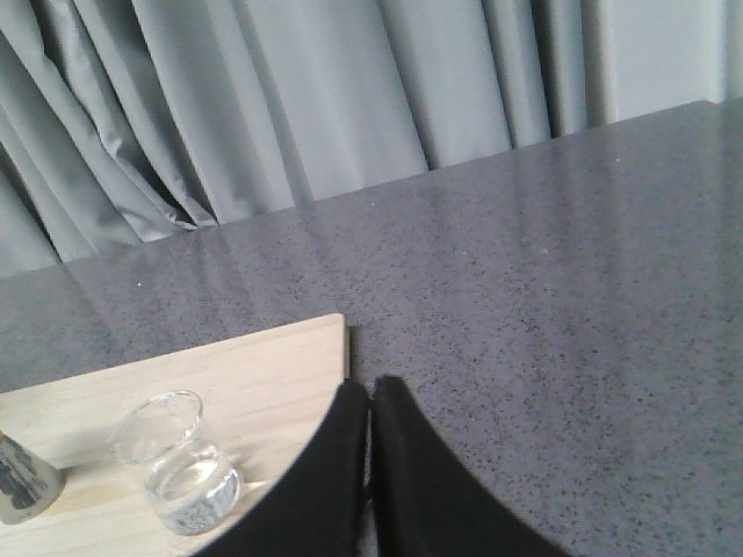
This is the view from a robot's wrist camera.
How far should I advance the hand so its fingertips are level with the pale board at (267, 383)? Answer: 24.8 cm forward.
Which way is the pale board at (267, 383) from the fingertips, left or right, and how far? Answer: My estimate is 7.3 cm left.
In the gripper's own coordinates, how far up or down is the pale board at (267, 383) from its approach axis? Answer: It's 14.7 cm down.
